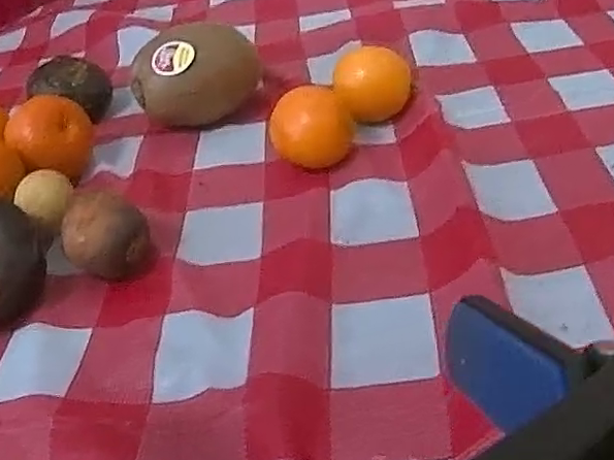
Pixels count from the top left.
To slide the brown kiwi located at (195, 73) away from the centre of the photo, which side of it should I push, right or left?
Right.
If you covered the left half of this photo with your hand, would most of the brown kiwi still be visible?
No.
